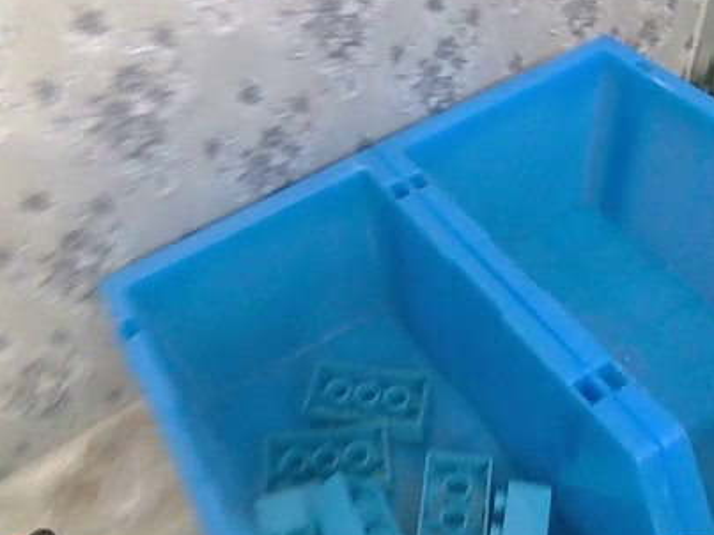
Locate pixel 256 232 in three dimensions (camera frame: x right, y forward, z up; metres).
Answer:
(-0.050, 0.346, 0.017)

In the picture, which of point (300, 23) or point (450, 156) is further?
point (450, 156)

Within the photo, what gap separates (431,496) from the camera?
0.329 metres

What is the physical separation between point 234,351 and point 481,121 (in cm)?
18.3

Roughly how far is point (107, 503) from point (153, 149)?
0.640 feet

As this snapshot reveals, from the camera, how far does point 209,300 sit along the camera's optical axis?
0.357 metres

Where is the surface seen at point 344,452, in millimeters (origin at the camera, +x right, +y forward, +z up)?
(-6, 348, -94)

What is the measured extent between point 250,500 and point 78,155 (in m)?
0.188

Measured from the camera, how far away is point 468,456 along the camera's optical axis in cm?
33.3

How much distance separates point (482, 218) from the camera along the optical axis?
42.3cm

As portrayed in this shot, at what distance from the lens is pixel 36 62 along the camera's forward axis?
0.962 feet

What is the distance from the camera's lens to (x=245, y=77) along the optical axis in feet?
1.150

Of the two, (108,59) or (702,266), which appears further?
(702,266)

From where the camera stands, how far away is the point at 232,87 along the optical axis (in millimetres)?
350

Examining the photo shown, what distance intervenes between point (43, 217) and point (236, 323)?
0.360 feet

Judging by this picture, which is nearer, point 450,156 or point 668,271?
point 450,156

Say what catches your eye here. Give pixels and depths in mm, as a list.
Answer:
- glossy blue plastic bin (605, 385): 255 mm

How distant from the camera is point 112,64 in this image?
31.1cm
